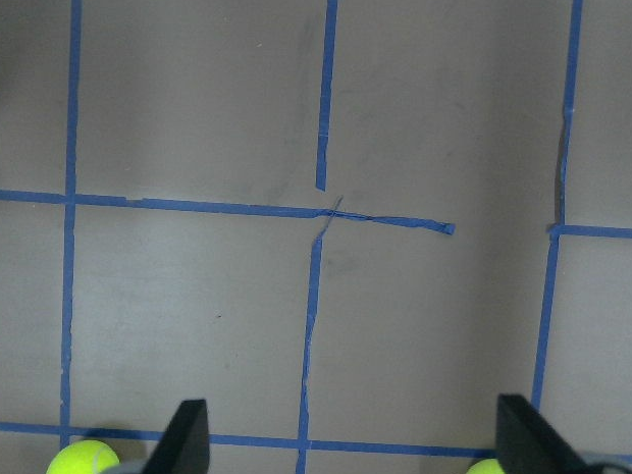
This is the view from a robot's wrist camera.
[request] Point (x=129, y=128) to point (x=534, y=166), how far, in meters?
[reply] It's about 0.396 m.
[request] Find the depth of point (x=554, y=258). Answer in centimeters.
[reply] Depth: 47.4 cm.
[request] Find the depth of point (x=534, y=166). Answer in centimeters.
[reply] Estimated at 46.7 cm.
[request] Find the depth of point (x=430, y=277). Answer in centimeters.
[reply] 47.3 cm.
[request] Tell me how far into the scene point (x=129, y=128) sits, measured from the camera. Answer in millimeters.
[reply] Around 455 mm.
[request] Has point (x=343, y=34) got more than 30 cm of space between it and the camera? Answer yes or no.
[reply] Yes
